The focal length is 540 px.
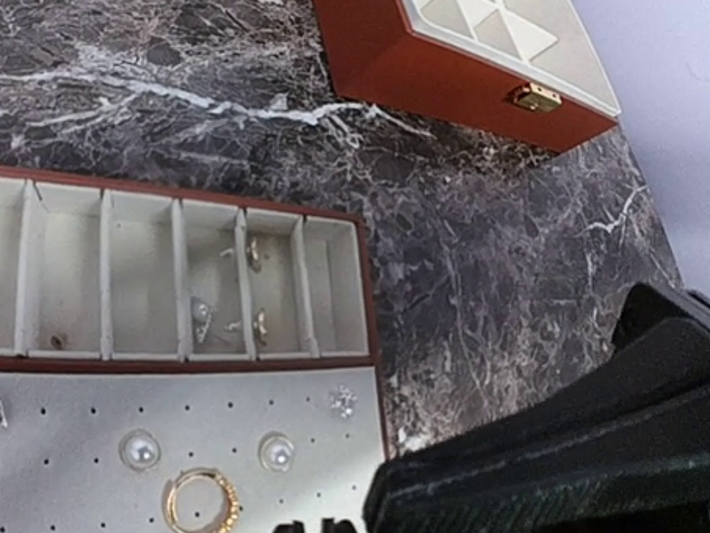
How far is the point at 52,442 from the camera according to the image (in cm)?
12.5

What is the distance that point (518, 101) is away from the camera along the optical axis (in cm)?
29.6

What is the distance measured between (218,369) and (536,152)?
0.31m

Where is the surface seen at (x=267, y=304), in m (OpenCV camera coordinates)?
(-0.033, 0.014, 0.199)

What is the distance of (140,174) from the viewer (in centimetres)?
18.9

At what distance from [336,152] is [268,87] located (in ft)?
0.15

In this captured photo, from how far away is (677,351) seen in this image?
9.7cm

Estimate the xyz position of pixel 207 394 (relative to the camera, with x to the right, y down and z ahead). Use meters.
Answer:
(-0.045, 0.040, 0.158)

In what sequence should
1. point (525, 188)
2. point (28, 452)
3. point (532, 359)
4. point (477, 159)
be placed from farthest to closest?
1. point (525, 188)
2. point (477, 159)
3. point (532, 359)
4. point (28, 452)

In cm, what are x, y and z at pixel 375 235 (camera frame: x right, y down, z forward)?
(1.0, -1.4, 25.4)

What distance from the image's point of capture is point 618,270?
0.41 metres

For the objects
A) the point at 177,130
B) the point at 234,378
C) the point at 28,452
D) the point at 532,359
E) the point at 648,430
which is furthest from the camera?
the point at 532,359

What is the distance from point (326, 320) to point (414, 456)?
0.12 m

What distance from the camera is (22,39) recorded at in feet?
0.56

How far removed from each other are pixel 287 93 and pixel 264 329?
0.402ft

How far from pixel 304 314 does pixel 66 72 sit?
0.436 feet

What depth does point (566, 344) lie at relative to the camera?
331 millimetres

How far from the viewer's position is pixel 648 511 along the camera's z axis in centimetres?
9.3

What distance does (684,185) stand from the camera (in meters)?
0.57

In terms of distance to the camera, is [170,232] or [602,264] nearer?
[170,232]

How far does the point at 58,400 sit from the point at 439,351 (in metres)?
0.18

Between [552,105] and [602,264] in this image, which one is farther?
[602,264]

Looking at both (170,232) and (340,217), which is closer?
(170,232)
